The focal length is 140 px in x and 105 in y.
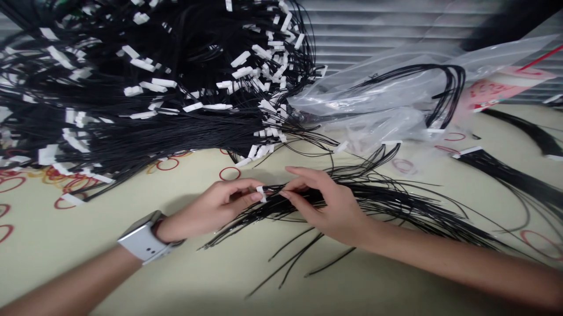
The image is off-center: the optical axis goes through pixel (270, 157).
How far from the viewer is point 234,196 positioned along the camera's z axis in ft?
0.664

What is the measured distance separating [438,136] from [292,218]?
0.379 meters

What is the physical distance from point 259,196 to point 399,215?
0.687ft

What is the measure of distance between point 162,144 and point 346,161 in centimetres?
33.7

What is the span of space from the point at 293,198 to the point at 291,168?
2.12 inches

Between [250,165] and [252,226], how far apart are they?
5.02 inches

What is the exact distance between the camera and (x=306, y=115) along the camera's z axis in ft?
1.037

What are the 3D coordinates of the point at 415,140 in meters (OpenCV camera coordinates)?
(0.324, -0.049, 0.309)

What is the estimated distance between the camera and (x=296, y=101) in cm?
25.9

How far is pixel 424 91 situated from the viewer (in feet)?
0.736

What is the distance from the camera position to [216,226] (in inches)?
5.85

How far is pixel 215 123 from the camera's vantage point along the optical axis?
244 mm

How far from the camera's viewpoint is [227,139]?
25.7 cm

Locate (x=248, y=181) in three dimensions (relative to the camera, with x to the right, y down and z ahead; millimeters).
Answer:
(-29, 43, 182)

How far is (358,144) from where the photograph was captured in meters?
0.282

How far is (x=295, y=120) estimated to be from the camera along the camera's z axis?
313 mm

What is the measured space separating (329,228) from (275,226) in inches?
2.92

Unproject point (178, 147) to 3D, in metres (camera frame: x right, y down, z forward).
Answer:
(-0.168, -0.022, 0.252)
